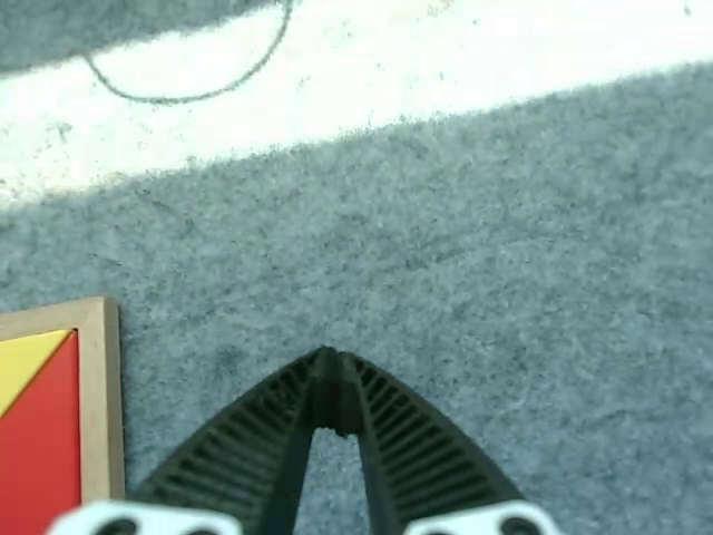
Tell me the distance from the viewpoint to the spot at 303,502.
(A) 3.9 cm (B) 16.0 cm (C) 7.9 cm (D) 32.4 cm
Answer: (B) 16.0 cm
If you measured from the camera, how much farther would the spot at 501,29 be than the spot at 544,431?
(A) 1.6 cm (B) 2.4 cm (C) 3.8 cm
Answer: (C) 3.8 cm
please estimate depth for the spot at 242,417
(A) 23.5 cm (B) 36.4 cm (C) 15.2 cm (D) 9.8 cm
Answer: (D) 9.8 cm
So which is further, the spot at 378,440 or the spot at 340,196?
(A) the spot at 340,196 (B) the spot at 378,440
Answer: (A) the spot at 340,196
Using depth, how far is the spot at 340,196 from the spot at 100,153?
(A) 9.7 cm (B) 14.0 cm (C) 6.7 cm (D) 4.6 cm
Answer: (A) 9.7 cm
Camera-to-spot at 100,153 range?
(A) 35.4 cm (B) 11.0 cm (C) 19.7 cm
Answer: (C) 19.7 cm
